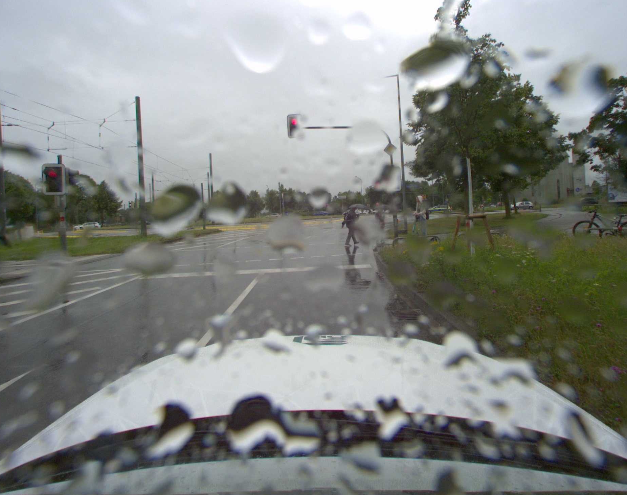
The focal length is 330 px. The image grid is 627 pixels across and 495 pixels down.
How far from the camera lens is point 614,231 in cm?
949

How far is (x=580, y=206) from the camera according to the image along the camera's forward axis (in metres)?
43.7

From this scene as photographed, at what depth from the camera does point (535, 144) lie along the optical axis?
24731 millimetres

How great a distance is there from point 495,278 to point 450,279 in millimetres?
721

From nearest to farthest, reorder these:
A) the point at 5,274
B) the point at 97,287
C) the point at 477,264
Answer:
the point at 477,264, the point at 97,287, the point at 5,274

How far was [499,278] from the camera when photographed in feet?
15.1

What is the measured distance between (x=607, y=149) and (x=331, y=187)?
36.3 metres

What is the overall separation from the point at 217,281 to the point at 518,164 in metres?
25.9

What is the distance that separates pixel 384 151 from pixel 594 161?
40.9 m

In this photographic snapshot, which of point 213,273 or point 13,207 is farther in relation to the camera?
point 13,207

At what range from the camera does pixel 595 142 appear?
135ft

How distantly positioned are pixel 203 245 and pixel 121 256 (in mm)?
3322

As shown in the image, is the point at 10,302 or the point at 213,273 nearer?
the point at 10,302

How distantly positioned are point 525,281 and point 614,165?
173 ft

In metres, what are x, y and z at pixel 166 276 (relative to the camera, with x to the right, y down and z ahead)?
(-3.59, 0.66, 8.19)

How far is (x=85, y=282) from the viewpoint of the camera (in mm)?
7708

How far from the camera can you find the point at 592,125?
126 ft

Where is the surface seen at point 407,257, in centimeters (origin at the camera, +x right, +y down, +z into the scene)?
(196, 19, 687)

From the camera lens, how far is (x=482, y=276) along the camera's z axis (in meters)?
4.86

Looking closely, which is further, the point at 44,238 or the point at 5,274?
the point at 44,238

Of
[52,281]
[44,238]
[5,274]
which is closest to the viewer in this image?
[52,281]

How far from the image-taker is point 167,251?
13518 mm

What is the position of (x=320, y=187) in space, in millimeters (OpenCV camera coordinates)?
(1127, -9290, 50300)
